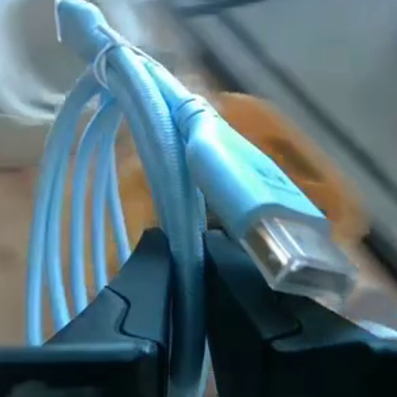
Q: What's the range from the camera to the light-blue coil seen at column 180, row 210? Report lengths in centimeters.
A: 9.6 centimetres
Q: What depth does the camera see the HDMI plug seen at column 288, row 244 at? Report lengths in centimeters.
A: 7.4 centimetres
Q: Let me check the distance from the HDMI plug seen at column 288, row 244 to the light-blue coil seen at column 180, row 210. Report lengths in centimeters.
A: 2.9 centimetres
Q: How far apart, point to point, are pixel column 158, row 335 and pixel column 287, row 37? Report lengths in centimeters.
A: 231.0 centimetres
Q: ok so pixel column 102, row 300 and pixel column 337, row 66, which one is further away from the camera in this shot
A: Pixel column 337, row 66
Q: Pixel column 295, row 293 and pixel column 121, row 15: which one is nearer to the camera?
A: Pixel column 295, row 293
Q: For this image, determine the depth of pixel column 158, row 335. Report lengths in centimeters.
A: 6.1 centimetres
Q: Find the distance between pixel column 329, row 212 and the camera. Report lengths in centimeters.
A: 35.6 centimetres
